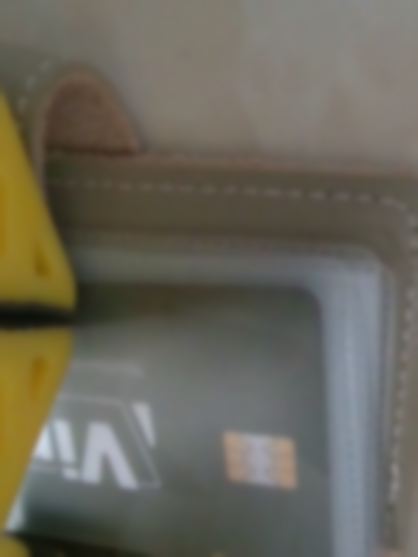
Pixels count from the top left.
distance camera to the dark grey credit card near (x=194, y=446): 94 mm
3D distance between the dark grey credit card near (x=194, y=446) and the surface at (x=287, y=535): 21 mm
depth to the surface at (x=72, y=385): 99 mm
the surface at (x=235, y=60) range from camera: 81 mm
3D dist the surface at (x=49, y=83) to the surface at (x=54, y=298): 27 mm
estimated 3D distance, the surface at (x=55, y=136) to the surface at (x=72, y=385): 38 mm
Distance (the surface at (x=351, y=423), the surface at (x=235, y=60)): 51 mm
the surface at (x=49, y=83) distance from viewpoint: 82 mm
